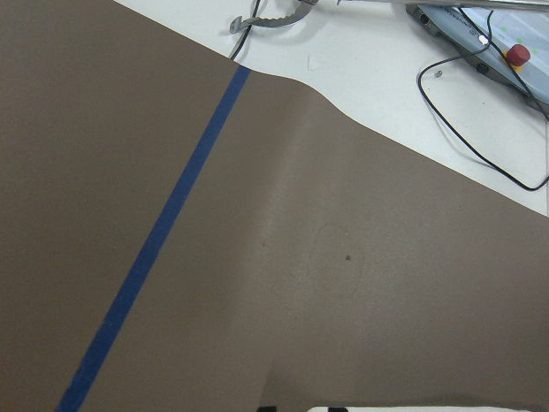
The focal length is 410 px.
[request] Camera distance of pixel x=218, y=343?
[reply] 23 cm
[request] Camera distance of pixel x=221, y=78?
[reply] 31 cm
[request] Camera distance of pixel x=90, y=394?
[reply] 20 cm
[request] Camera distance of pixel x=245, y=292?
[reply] 25 cm
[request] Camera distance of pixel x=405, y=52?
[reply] 56 cm
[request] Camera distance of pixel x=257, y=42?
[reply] 49 cm
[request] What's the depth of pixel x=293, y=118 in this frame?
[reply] 32 cm
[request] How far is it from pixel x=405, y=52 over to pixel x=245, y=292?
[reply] 45 cm
